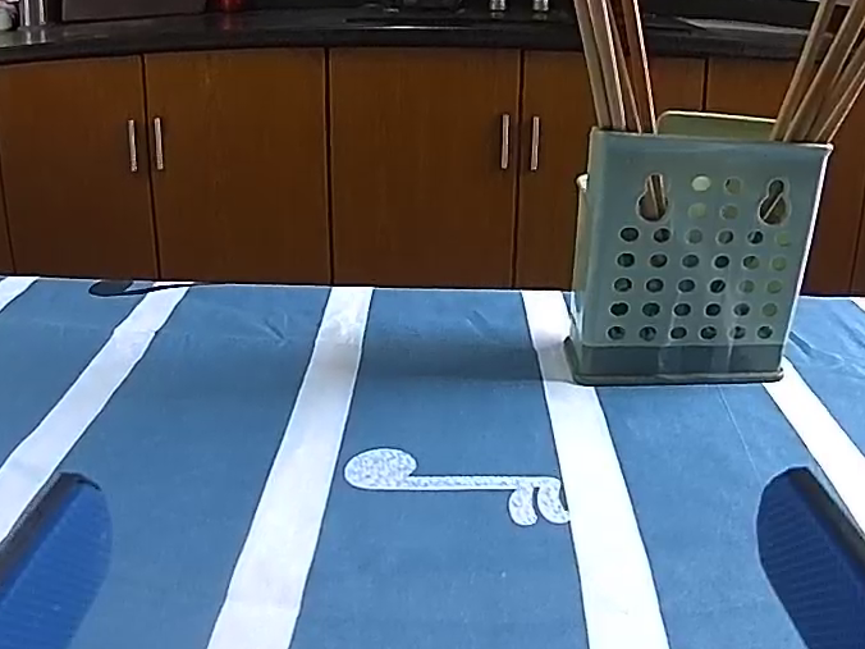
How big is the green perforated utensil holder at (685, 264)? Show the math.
Real size ~ 15.6 cm
Edge pixels: (685, 380), (710, 114)
Size in the image = sqrt((710 - 685)**2 + (380 - 114)**2) = 267 px
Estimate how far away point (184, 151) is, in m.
1.562
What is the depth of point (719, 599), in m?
0.269
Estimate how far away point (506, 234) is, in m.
1.630
